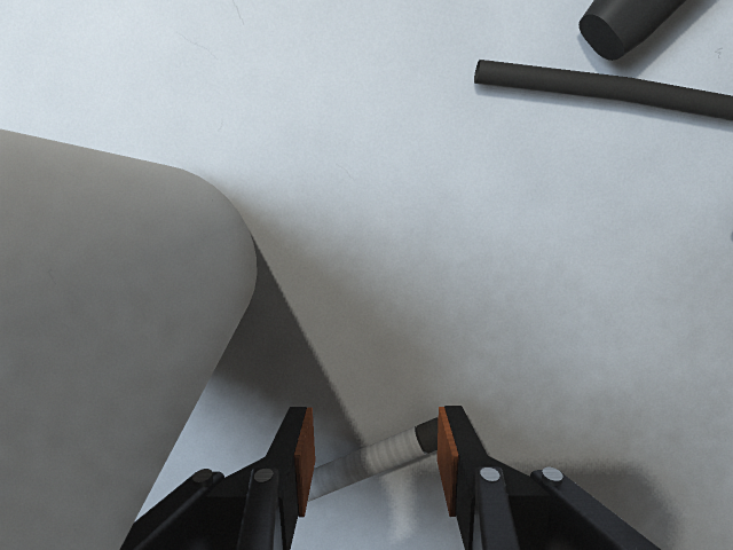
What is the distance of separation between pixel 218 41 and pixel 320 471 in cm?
14.9

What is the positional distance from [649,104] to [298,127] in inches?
4.03

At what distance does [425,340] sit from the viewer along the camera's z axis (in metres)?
0.14

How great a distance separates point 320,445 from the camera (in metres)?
0.16

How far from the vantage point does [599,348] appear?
14.0 centimetres

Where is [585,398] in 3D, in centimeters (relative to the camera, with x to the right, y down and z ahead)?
(7.9, 4.5, 14.6)

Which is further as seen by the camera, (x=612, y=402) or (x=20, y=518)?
(x=612, y=402)

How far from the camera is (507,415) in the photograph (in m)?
0.15

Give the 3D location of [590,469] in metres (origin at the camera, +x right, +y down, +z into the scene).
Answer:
(0.085, 0.074, 0.154)

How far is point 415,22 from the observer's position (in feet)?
0.38

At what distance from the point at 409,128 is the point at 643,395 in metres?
0.12

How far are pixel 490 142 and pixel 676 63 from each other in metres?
0.06

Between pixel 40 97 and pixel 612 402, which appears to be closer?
pixel 40 97

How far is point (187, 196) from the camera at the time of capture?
0.328 ft

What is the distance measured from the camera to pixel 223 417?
15.5cm

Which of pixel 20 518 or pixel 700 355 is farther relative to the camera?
pixel 700 355

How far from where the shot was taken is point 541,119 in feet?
0.40
